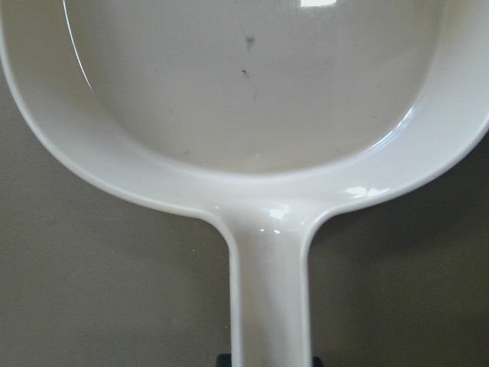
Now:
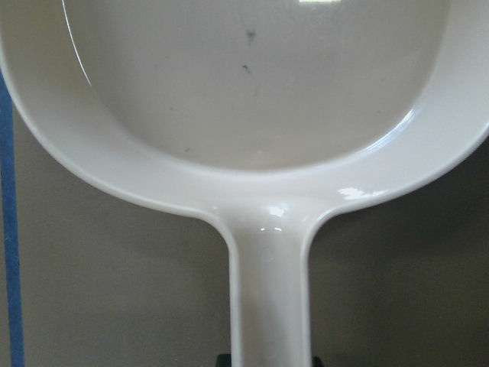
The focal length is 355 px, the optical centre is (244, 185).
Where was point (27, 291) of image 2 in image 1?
out of view
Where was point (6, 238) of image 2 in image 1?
out of view
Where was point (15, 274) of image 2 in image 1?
out of view
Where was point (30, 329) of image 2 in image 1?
out of view
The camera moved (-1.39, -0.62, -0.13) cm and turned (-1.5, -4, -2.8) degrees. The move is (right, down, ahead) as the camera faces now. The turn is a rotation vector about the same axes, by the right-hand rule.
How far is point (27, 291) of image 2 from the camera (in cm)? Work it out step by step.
Match in image 1: out of view, so can't triangulate
Depth ≈ 22.8 cm
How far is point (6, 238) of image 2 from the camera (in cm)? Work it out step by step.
Match in image 1: out of view, so can't triangulate
Depth ≈ 22.6 cm
